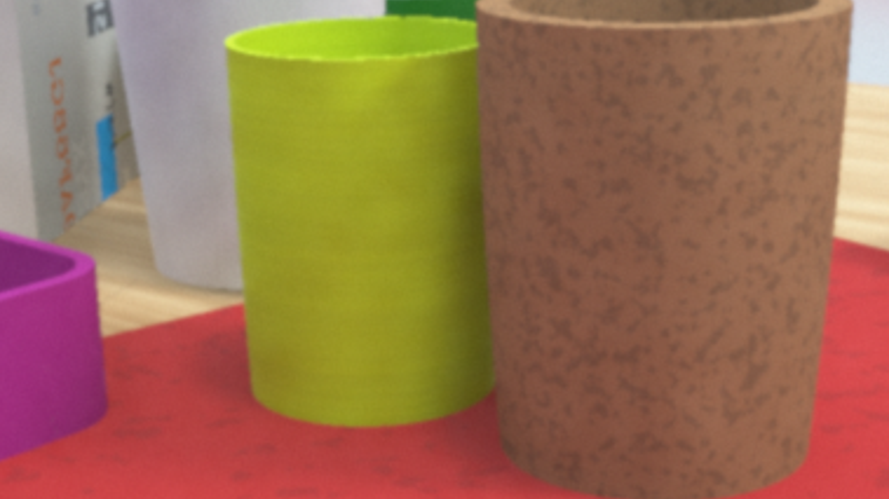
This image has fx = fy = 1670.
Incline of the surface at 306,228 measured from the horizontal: 89 deg
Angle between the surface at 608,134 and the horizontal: 89 deg
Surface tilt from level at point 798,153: 88 deg
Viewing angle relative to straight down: 74 deg
